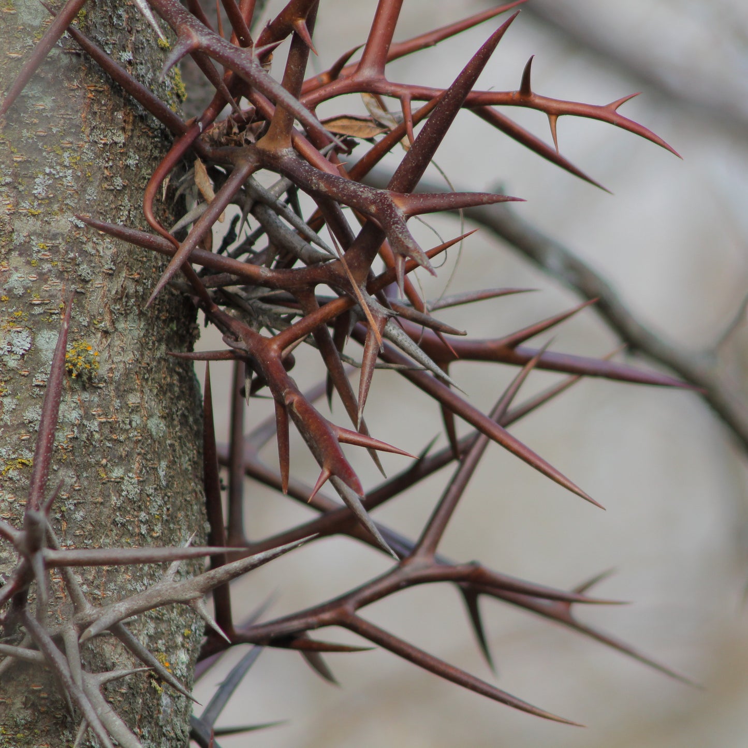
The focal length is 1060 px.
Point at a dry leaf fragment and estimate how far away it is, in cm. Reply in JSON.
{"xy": [354, 126], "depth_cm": 40.3}
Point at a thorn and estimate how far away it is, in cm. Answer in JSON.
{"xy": [282, 444], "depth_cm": 33.4}
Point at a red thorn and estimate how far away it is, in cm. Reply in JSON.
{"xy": [367, 442], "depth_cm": 32.6}
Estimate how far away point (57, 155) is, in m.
0.350
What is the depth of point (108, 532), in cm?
34.3
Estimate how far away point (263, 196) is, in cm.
36.6
